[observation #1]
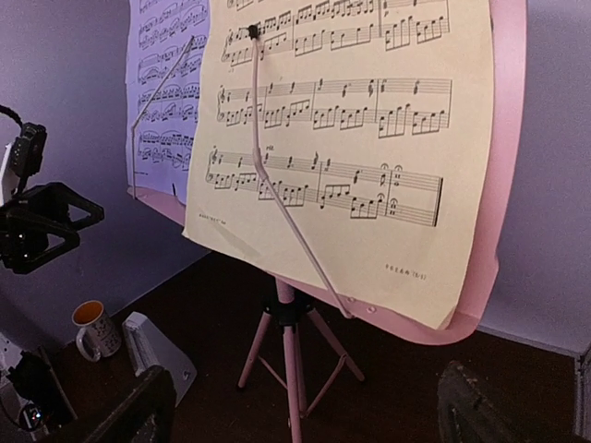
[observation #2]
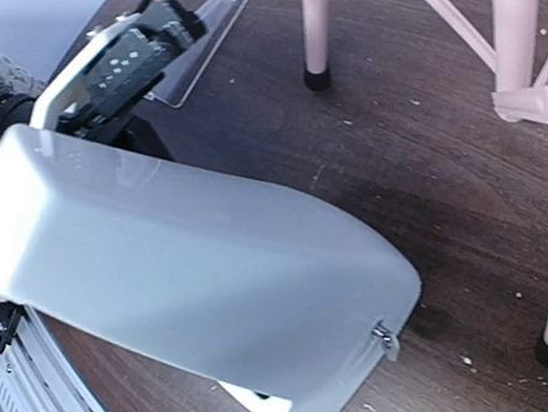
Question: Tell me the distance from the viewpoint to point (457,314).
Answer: 8.0 in

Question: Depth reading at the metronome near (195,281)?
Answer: 3.8 in

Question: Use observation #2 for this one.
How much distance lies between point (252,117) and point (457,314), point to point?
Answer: 8.2 in

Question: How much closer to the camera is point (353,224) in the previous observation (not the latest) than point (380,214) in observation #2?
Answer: 3.2 in

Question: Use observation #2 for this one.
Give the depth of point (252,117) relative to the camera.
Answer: 12.6 in

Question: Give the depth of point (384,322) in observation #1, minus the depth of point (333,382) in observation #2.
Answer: -1.2 in

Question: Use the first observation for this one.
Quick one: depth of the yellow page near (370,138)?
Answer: 6.0 in

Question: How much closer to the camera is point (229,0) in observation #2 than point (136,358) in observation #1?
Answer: 4.1 in

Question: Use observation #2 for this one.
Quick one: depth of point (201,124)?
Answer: 13.5 in

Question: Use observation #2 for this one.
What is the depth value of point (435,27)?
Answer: 10.7 in

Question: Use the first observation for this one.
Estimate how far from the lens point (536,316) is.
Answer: 21.7 in

